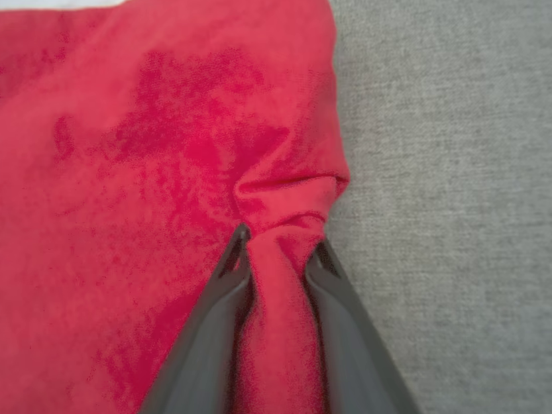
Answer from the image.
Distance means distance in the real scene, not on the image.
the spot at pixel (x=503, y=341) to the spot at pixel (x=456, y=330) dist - 1.1 cm
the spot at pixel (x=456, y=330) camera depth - 8.8 cm
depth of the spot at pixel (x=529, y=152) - 9.8 cm
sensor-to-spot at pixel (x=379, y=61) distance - 12.2 cm
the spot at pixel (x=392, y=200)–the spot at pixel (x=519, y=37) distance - 7.5 cm
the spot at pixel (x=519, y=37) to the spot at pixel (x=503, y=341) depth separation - 2.7 cm
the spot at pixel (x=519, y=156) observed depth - 9.9 cm
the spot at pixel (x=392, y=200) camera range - 10.3 cm
